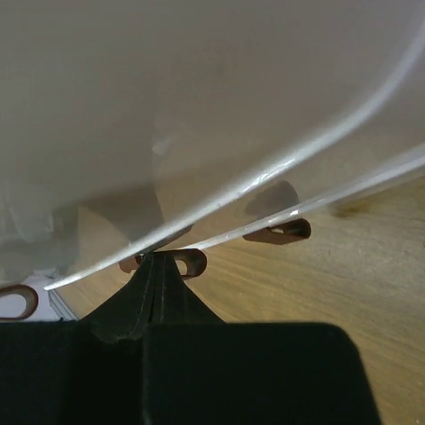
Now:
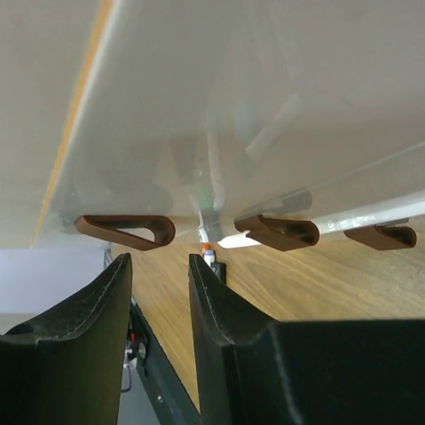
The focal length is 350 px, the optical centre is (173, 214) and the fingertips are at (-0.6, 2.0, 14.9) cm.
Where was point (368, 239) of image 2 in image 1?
[266, 238]
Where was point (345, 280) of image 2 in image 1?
[269, 272]
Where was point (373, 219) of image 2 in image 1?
[262, 224]
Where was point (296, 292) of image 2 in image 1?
[229, 292]
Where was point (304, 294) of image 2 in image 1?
[237, 293]
